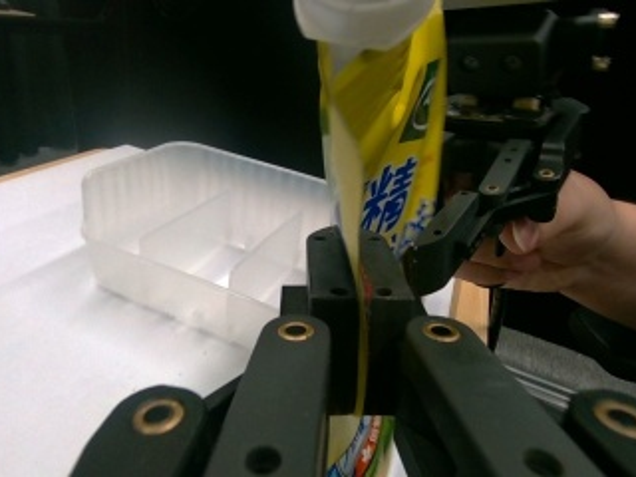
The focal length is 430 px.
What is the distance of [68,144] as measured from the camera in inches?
73.16

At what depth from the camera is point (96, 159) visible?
1.861 ft

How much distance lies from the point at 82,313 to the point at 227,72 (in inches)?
41.20

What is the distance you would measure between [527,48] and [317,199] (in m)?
0.218

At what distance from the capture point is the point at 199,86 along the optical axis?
1.270 meters

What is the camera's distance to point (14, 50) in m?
1.566

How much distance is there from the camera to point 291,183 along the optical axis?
38.9cm

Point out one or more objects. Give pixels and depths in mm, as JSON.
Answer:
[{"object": "translucent ribbed plastic tray", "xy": [177, 243], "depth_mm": 353}]

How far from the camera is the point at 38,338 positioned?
28.7 centimetres

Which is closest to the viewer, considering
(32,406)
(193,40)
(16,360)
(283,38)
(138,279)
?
(32,406)

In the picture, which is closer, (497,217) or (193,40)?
(497,217)

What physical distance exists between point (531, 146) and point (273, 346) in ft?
0.572

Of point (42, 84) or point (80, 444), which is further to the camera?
point (42, 84)

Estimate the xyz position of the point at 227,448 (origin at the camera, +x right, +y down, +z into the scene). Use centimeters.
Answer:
(-1.0, 2.4, 4.8)

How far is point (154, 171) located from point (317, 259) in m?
0.339

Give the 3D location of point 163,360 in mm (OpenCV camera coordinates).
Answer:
(-106, 84, 291)

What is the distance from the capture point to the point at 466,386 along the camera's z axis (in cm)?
5.9

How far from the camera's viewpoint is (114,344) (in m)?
0.294
